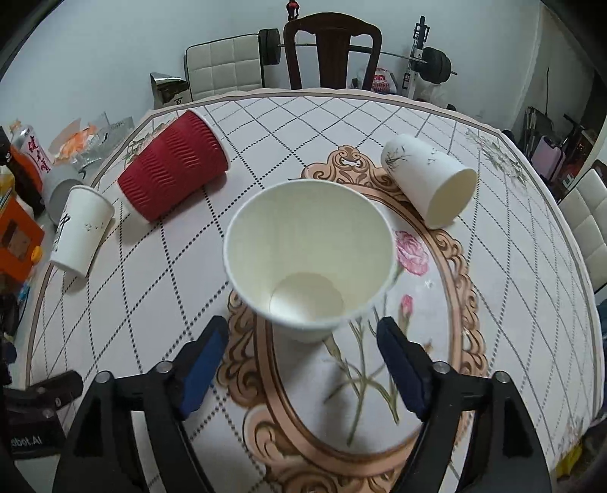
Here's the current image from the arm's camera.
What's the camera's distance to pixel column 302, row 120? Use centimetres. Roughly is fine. 33 cm
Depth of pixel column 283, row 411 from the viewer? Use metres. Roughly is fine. 0.14 m
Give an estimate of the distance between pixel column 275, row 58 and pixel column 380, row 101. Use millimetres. 1537 mm
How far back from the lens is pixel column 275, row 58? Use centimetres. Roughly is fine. 128 cm
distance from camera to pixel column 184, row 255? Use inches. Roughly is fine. 8 in
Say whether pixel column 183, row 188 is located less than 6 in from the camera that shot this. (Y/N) N
